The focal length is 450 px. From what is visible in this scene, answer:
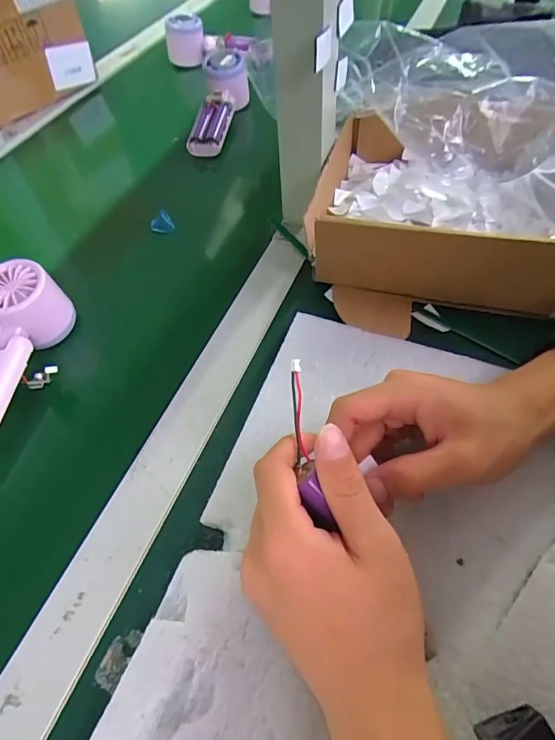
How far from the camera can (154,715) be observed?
0.732 feet

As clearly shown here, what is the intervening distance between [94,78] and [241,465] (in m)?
0.66

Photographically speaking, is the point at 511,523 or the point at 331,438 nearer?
the point at 331,438

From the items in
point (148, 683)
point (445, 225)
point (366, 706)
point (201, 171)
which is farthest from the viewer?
point (201, 171)

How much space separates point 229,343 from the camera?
0.38 m

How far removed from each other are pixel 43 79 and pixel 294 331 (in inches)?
22.63

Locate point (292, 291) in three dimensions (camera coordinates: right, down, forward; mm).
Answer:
(13, -68, 392)

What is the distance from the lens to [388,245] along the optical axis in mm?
339

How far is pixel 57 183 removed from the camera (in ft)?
2.31

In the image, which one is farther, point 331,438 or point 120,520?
point 120,520

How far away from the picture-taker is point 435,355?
13.22 inches

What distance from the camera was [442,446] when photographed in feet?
0.76

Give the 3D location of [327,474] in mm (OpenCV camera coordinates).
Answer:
(22, 46, 199)

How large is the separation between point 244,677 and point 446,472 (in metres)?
0.15

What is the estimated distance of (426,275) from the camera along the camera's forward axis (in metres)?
0.35

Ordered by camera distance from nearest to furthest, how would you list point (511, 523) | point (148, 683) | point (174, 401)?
1. point (148, 683)
2. point (511, 523)
3. point (174, 401)

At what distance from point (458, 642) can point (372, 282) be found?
261mm

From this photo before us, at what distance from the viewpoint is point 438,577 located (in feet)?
0.83

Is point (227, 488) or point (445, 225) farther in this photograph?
point (445, 225)

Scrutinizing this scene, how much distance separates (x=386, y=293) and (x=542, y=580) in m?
0.24

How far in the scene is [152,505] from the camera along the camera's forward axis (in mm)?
293

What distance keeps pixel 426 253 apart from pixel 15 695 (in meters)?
0.37

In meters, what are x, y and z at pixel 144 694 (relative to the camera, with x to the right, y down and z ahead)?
(-0.067, 0.164, 0.228)
